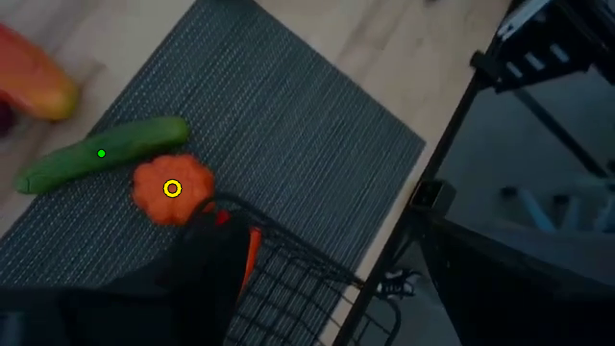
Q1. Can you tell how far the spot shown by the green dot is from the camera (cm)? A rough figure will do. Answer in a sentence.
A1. The estimated depth of the spot shown by the green dot from the camera is 30 cm.

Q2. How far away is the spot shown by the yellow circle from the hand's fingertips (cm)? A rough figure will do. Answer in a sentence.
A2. The spot shown by the yellow circle is located 24 cm from the end effector's fingertips.

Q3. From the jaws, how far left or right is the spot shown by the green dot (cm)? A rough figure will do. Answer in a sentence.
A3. Compared with the fingertips, the spot shown by the green dot sits off to the side by 22 cm to the left.

